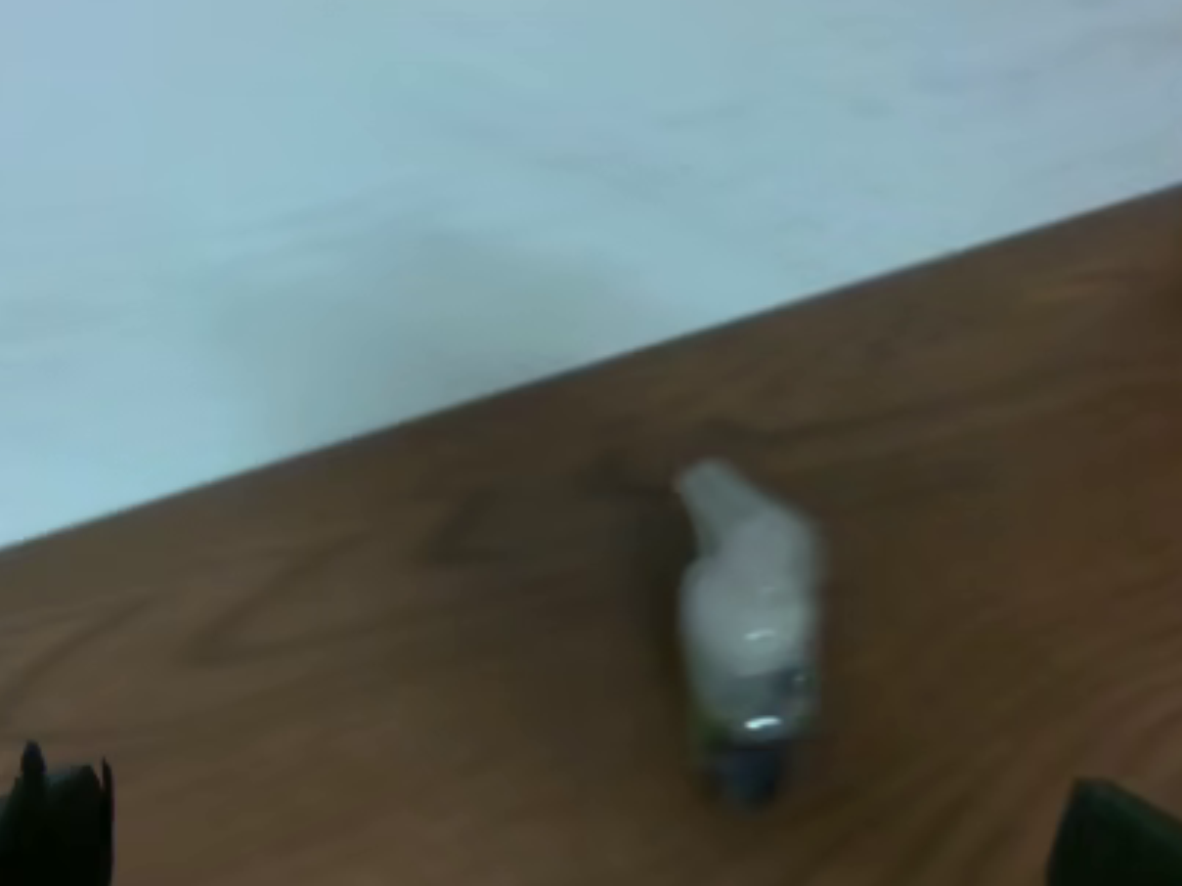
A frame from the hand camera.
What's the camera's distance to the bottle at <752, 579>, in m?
Close to 0.320 m.

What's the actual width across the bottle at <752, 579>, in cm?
Probably around 5.1 cm.

